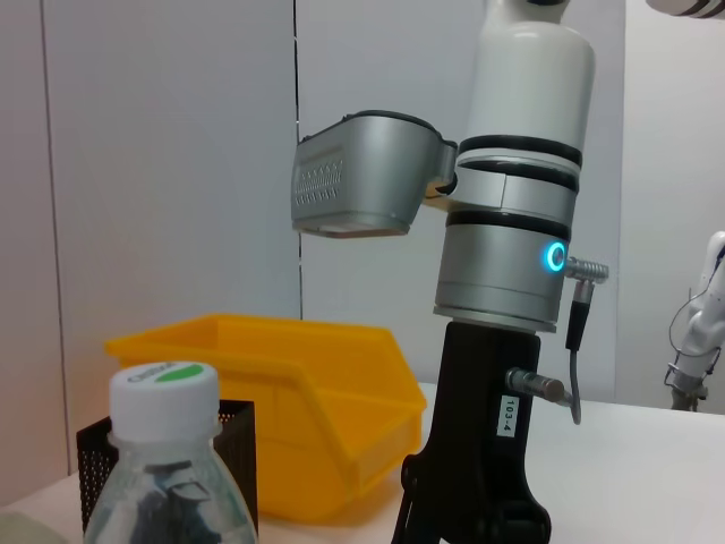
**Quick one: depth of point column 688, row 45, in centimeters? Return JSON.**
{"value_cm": 227.6}

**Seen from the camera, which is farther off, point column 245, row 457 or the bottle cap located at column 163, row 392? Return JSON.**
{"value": "point column 245, row 457"}

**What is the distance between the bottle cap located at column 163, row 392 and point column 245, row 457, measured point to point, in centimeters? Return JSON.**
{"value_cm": 20.5}

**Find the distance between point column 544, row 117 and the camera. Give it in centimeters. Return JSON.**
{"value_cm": 33.1}

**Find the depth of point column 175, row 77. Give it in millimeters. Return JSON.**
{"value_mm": 697}

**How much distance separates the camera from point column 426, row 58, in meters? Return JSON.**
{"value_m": 0.852}

